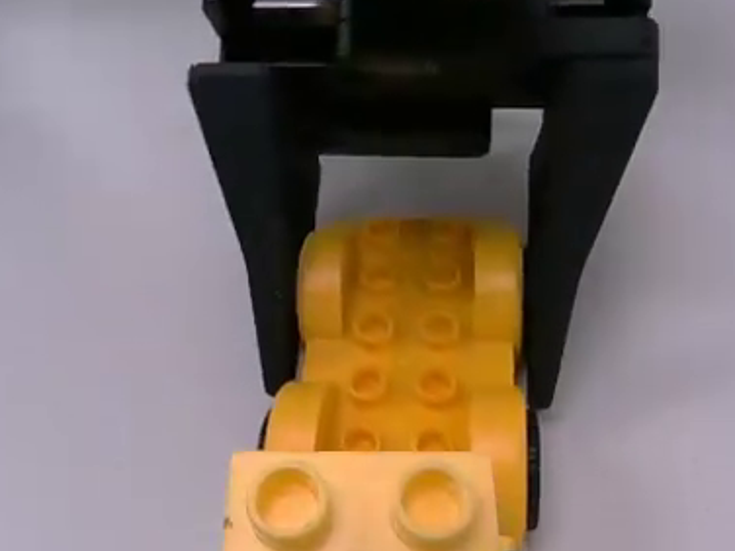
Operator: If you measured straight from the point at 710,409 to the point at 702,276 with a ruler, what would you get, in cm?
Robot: Around 4.3 centimetres.
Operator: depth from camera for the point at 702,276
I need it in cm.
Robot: Around 21.5 centimetres.
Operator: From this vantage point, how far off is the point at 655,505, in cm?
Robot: Around 17.4 centimetres.
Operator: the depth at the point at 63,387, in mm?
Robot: Around 217 millimetres.
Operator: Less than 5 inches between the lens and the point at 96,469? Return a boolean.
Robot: False
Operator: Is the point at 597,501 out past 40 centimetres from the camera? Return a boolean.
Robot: False
